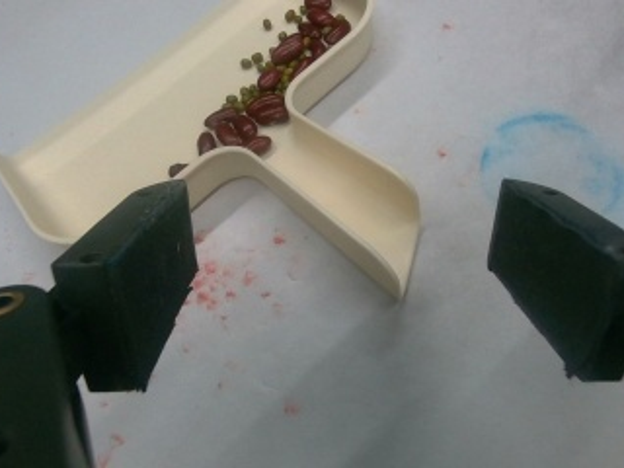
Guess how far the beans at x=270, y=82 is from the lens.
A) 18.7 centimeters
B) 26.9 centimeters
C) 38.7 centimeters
A
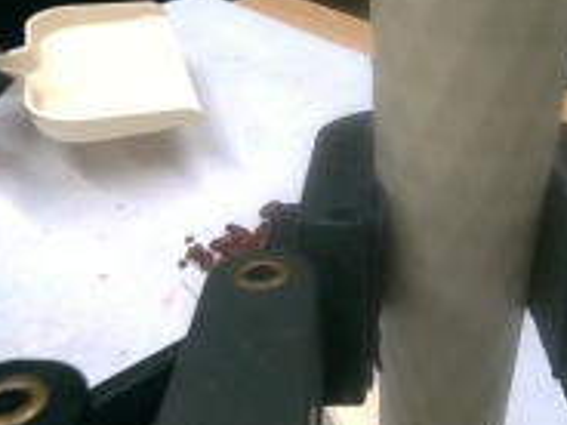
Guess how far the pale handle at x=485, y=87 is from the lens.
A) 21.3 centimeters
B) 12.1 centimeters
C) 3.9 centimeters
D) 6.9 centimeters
D
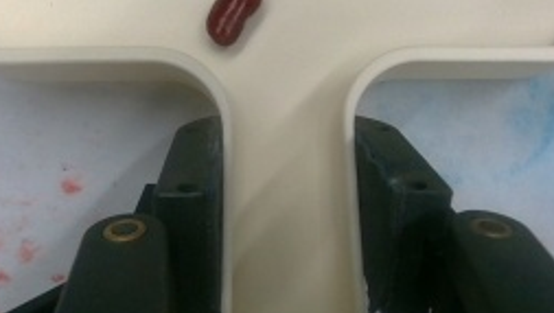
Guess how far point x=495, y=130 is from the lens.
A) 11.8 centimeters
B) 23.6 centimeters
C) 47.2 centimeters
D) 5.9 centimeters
A
